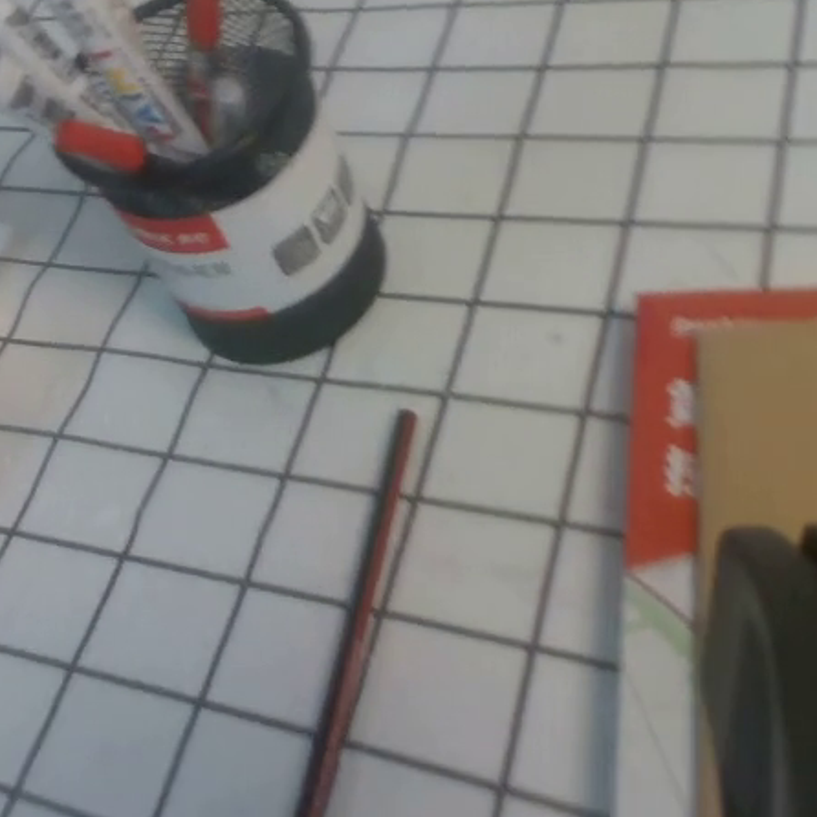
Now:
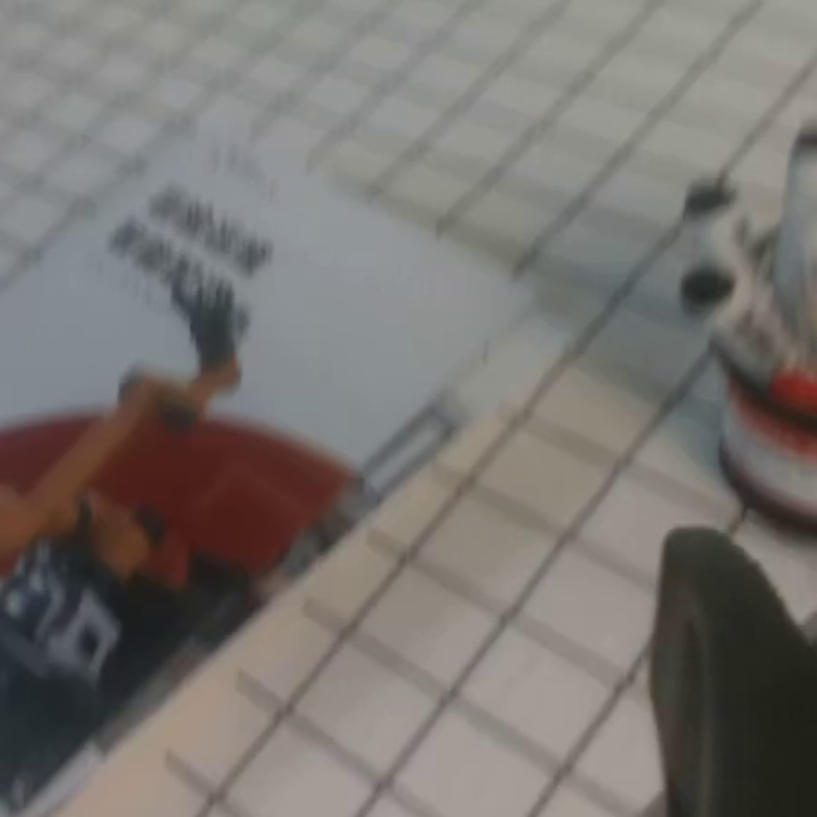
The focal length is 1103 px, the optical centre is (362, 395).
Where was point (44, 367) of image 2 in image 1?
out of view
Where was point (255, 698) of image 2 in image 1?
out of view
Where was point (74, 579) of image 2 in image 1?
out of view
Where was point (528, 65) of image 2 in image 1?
out of view
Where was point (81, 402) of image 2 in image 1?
out of view
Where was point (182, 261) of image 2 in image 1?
out of view
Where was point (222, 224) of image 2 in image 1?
out of view
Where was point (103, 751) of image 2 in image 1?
out of view
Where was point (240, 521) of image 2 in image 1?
out of view
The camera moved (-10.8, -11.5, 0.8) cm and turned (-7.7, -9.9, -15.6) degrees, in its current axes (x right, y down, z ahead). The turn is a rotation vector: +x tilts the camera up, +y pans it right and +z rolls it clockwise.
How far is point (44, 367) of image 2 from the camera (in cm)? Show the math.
In image 1: out of view, so can't triangulate
Depth: about 52.9 cm
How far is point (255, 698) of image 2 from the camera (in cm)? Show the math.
In image 1: out of view, so can't triangulate
Depth: about 42.2 cm
